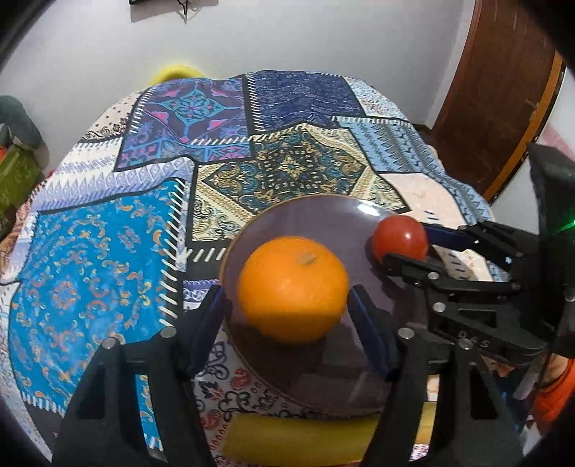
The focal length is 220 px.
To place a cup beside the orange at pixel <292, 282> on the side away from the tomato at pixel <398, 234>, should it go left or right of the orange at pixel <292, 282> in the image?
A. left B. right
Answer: A. left
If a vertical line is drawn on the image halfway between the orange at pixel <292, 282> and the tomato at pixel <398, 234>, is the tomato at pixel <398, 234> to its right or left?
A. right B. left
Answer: A. right
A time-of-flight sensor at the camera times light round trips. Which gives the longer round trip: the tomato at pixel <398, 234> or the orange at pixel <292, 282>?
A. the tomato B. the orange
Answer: A. the tomato
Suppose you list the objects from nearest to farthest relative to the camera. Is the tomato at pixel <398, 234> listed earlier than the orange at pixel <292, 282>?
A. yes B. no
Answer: B. no
